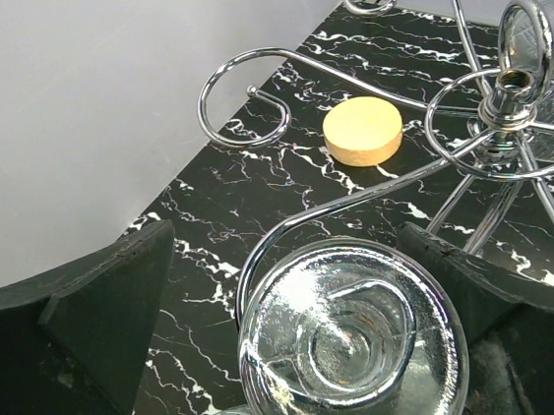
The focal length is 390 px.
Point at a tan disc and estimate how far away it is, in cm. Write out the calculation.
Position in the image: (361, 127)
Edges: (323, 131), (401, 131)
Size in the image = 401 - 323 = 78 px
Real size ~ 10.7 cm
Depth = focal length * real size / size in the image = 390 * 10.7 / 78 = 53.5 cm
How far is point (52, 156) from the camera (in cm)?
44.1
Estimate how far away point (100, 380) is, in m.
0.093
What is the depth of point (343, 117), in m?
0.549
